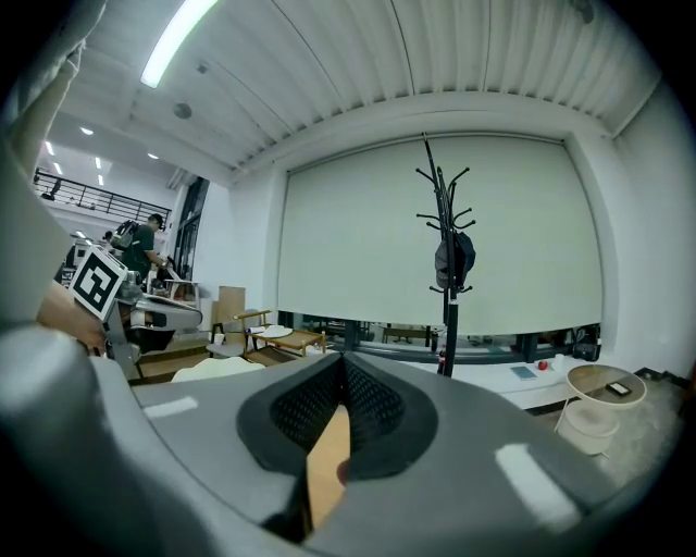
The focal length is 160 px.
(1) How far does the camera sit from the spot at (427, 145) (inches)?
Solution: 52.0 in.
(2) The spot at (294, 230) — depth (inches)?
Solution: 74.1 in.
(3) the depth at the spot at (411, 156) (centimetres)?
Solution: 138.8 cm.
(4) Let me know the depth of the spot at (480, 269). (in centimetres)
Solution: 107.7 cm.
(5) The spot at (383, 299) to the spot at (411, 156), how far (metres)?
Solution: 1.438 m.
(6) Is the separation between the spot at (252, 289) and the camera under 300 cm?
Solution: Yes.
